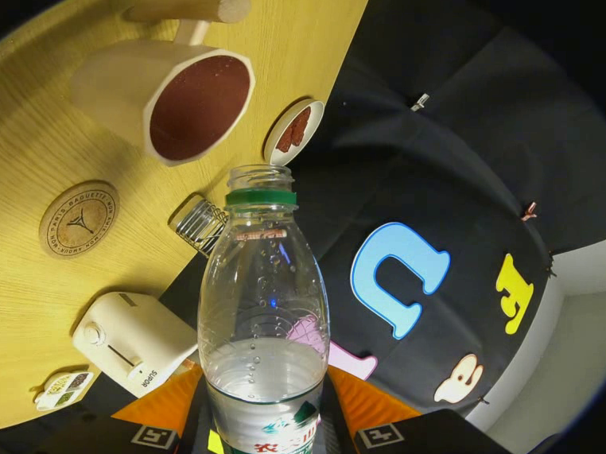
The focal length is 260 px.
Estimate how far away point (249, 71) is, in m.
0.102
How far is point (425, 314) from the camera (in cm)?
68.2
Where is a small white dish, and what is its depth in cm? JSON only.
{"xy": [277, 157], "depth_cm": 55.6}
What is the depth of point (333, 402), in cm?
9.7
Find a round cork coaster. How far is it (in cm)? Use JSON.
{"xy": [79, 217], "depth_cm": 20.5}
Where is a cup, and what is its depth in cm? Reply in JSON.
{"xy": [129, 95], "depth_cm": 7.8}
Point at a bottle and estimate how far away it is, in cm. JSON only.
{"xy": [263, 304], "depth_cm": 9.7}
